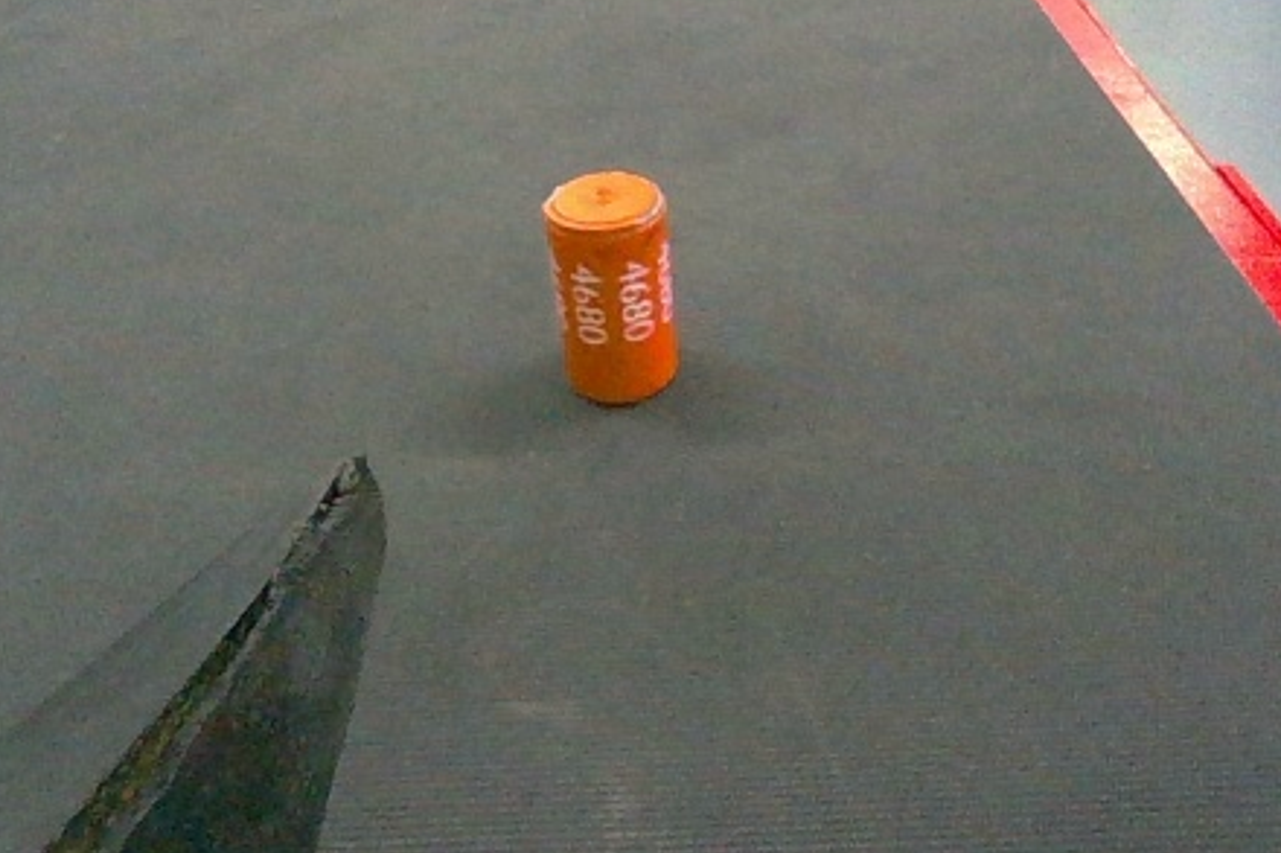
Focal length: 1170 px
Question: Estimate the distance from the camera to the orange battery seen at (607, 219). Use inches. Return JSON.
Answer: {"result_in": 15.9}

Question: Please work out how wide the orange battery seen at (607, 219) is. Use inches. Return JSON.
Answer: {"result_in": 1.6}

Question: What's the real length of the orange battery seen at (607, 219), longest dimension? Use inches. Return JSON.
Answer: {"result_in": 3.4}

